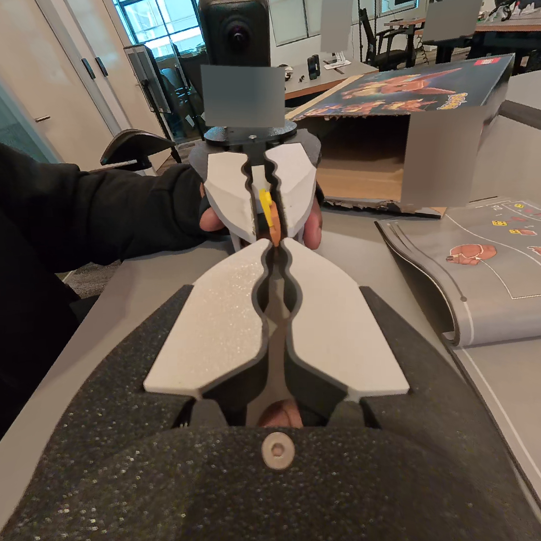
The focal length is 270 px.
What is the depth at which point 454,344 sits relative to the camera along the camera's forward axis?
0.164 m

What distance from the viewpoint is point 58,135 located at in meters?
2.132

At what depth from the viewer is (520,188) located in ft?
0.902

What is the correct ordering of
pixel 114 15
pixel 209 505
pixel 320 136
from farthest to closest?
1. pixel 114 15
2. pixel 320 136
3. pixel 209 505

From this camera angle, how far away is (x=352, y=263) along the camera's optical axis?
10.02 inches

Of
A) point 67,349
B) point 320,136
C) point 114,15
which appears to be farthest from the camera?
point 114,15

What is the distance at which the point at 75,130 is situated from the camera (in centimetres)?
231.9

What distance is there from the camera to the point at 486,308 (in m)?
0.153

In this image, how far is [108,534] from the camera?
0.138ft

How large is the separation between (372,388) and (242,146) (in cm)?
18.4

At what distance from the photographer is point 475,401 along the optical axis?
2.44 inches

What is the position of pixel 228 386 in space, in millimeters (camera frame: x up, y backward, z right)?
(-28, -67, -10)

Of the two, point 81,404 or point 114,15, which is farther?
point 114,15

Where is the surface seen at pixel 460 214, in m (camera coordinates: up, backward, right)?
(0.055, -0.260, 0.185)

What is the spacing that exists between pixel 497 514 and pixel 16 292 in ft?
1.115

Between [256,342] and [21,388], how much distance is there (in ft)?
0.876

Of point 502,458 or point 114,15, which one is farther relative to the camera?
point 114,15

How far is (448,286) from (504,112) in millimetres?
458

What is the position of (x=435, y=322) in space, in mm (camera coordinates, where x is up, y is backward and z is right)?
(-36, -191, 116)

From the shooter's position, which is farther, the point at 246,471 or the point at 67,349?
the point at 67,349

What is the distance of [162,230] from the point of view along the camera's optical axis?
330mm

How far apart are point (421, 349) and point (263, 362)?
0.140 feet

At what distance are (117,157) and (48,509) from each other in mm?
507
